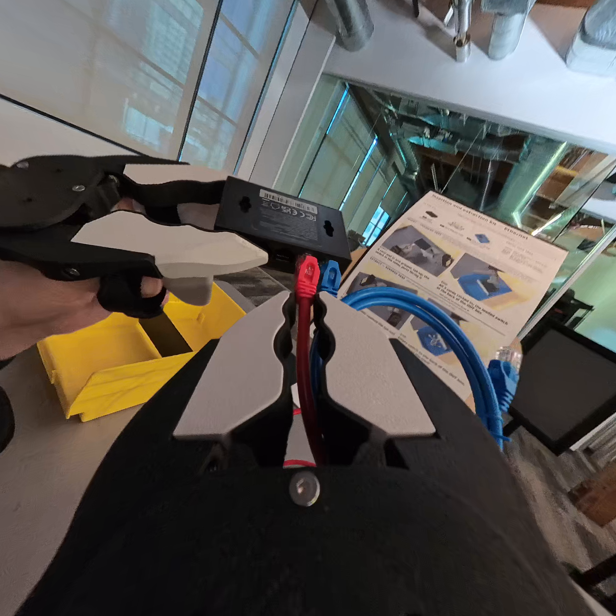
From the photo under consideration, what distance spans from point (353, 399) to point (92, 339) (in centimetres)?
52.6

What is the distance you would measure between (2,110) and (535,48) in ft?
12.78

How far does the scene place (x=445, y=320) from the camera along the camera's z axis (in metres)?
0.15

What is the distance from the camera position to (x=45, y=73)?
179.1 centimetres

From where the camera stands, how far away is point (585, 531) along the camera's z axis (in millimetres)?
1888

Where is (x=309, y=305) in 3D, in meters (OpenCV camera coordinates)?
(0.001, -0.001, 0.136)

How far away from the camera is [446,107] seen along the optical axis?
2.46m

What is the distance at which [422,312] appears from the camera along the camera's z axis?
0.502ft

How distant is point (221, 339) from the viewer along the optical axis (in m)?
0.10

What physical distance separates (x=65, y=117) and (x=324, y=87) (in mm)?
2622

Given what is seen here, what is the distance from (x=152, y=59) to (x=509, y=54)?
2.94 metres

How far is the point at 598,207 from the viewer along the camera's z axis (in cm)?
281.1

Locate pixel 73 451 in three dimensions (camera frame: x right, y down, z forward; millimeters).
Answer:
(-272, 167, 302)

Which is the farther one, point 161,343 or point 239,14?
point 239,14

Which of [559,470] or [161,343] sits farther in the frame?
[559,470]

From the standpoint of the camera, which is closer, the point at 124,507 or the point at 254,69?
the point at 124,507

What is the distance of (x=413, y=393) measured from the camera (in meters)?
0.07

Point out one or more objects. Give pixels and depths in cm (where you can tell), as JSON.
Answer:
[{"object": "blue plug", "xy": [330, 275], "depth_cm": 14.9}, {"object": "yellow bin", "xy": [109, 360]}, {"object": "blue cord", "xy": [434, 320]}, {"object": "red plug", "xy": [307, 270], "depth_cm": 14.1}, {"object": "table", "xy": [49, 467], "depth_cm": 27.9}, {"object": "printed instruction sheet", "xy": [467, 266], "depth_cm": 47.2}]
